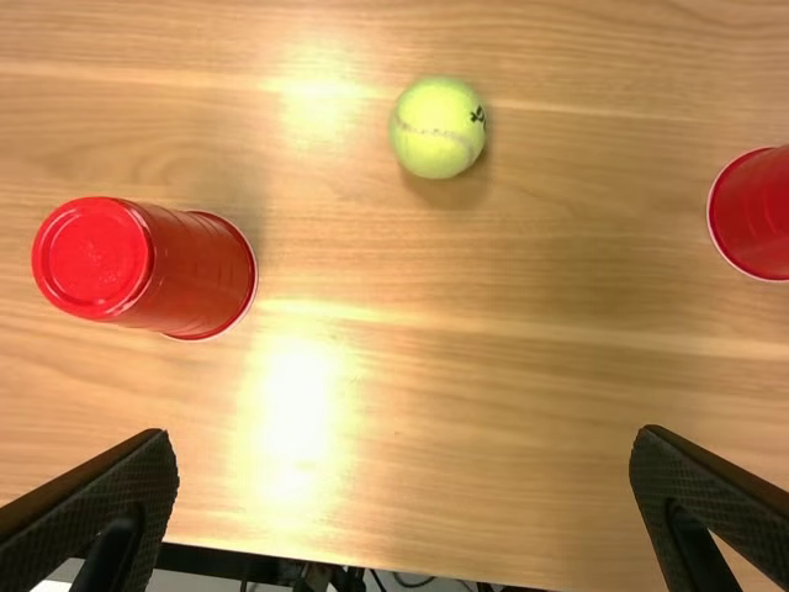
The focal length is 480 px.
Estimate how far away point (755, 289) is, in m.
0.338
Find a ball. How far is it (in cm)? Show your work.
Location: (437, 122)
Edges: (438, 78), (438, 178)
Span in pixels = 178 - 78 = 100 px
True span: about 6.0 cm
Depth = focal length * true span / span in pixels = 480 * 6.0 / 100 = 28.8 cm
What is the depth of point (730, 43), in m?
0.348
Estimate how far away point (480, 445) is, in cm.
33.7
